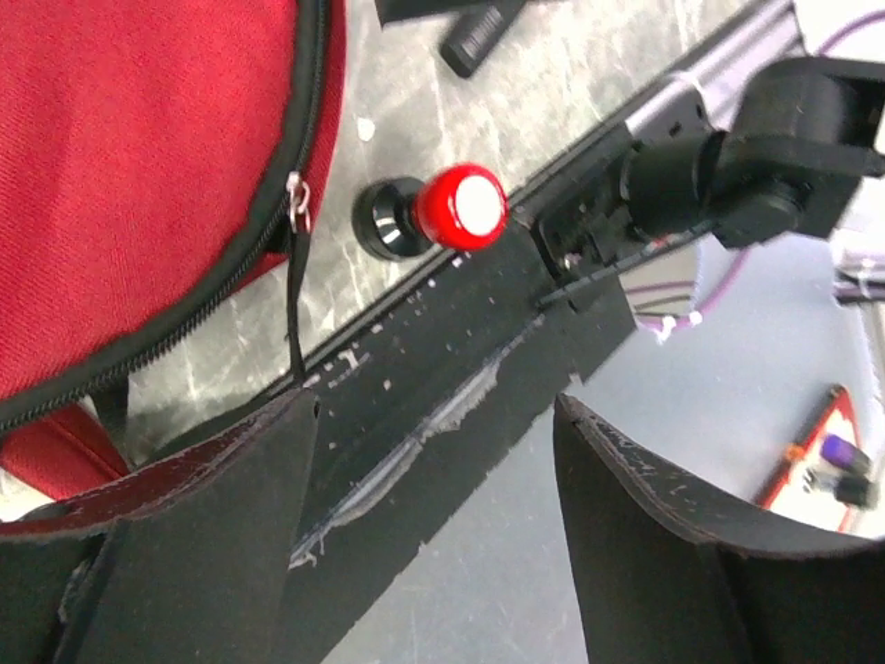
From the wrist camera view, is the partly black zip at (274, 235) on the gripper's left side? Return a boolean.
True
I'd like the distance from the camera to the partly black zip at (274, 235).
175 mm
I need to line up with the bag at (107, 134). How far sideways?
95 mm to the left
Robot, how far forward along the tool axis is the bag at (107, 134) from your fingertips?
71 mm
